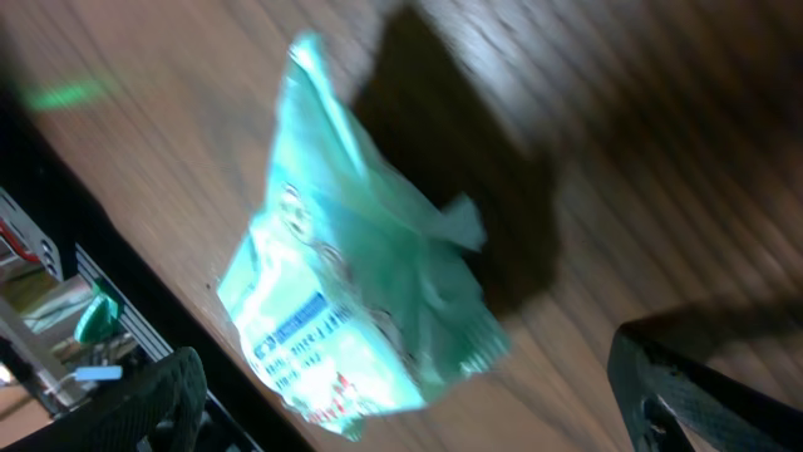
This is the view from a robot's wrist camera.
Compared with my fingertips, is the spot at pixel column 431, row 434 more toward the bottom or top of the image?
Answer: bottom
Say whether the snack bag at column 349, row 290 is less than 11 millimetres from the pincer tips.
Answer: no
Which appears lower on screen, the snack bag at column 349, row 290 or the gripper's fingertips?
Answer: the gripper's fingertips
